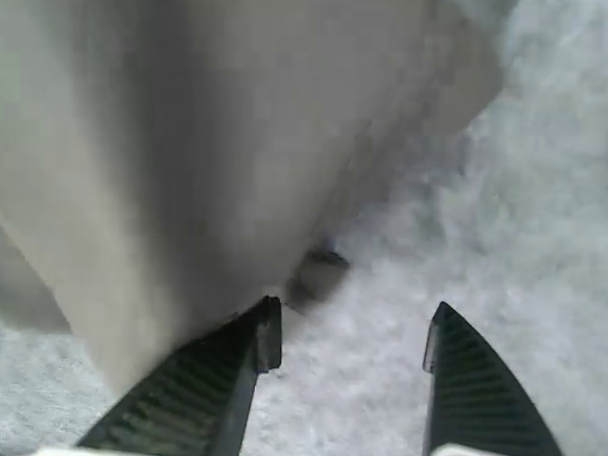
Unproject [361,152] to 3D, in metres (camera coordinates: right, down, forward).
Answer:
(0.014, -0.018, 0.115)

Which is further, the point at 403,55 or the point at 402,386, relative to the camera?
the point at 402,386

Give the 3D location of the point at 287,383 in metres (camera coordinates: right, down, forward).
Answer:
(-0.006, 0.057, 0.171)

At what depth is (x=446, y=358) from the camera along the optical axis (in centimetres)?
10.4

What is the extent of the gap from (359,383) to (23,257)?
117mm

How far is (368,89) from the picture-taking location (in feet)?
0.345

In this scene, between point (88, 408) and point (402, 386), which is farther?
point (88, 408)

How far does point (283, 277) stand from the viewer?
0.447ft

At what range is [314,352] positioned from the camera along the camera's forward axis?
160 millimetres

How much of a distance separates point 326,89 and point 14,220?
0.092 m

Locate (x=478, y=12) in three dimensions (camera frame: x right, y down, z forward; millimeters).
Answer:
(35, -44, 96)

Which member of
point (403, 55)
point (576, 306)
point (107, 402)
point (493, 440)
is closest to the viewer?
point (493, 440)

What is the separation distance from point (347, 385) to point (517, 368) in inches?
2.29

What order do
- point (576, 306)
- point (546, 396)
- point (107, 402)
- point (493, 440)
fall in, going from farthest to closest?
point (107, 402), point (546, 396), point (576, 306), point (493, 440)

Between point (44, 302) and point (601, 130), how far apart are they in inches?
6.56

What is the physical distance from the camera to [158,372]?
3.93 inches

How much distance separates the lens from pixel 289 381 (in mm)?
170

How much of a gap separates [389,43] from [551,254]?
73 mm

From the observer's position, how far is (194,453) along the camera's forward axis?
0.261 ft

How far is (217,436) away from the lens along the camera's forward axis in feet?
0.277

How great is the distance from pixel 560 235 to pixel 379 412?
95 mm

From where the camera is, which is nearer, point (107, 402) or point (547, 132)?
point (547, 132)

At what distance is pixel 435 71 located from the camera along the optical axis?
103 mm
